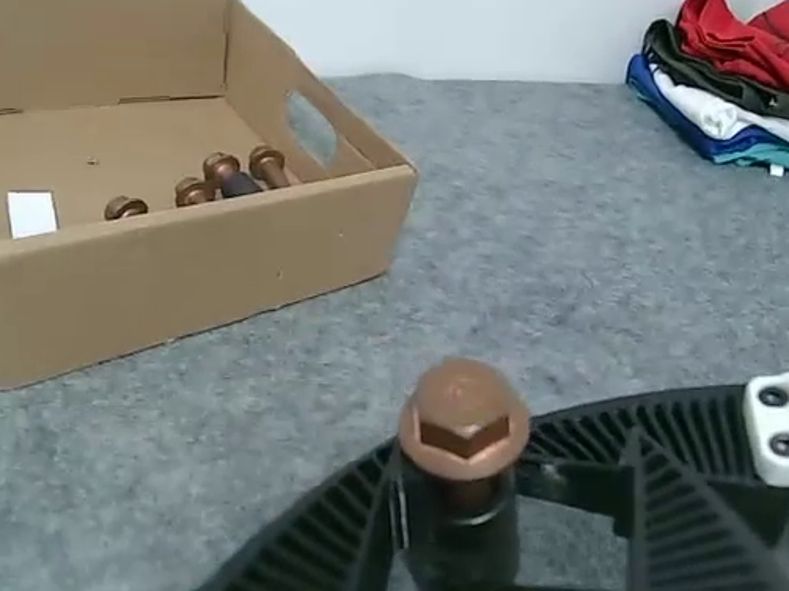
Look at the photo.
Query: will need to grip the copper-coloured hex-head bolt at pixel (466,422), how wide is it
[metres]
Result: 0.019 m
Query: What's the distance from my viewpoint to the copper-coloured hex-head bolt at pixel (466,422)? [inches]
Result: 4.2 in
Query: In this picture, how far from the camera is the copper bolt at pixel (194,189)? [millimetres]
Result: 360 mm
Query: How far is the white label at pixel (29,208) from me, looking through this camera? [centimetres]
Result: 33.5 cm
